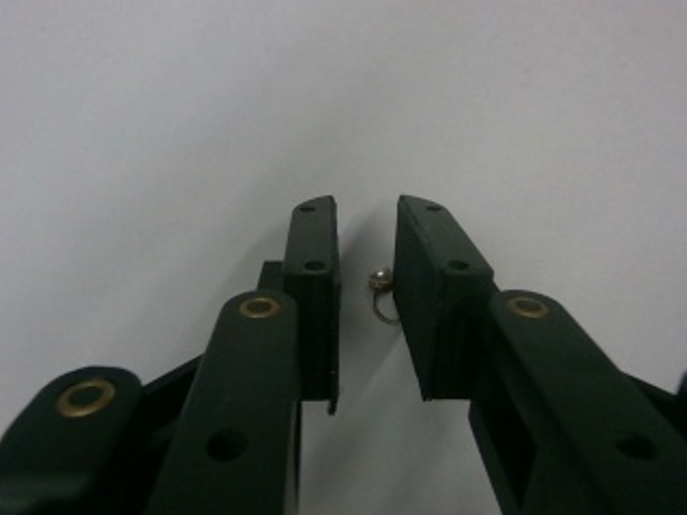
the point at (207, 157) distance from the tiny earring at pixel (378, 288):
5 centimetres.
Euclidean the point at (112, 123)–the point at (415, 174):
8 centimetres.
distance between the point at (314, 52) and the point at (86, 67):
6 centimetres.
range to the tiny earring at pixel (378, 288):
11 centimetres.
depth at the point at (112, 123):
11 centimetres.
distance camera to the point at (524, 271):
11 centimetres.
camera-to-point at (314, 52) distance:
12 centimetres.
